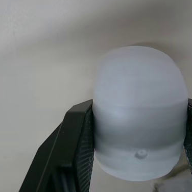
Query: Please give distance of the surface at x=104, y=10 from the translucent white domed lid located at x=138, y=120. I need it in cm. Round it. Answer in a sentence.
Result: A string stretched from the surface at x=104, y=10 to the translucent white domed lid located at x=138, y=120 would measure 6 cm.
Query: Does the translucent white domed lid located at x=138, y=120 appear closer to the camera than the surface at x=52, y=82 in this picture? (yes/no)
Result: yes
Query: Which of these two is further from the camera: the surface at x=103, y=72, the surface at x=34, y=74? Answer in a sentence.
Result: Comparing how far the surface at x=103, y=72 and the surface at x=34, y=74 are from the camera, the farther is the surface at x=34, y=74.
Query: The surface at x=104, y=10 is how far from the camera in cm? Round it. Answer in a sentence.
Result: The surface at x=104, y=10 lies at roughly 10 cm from the camera.
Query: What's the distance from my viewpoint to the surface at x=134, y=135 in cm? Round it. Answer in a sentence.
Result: From the lens, the surface at x=134, y=135 is about 7 cm away.
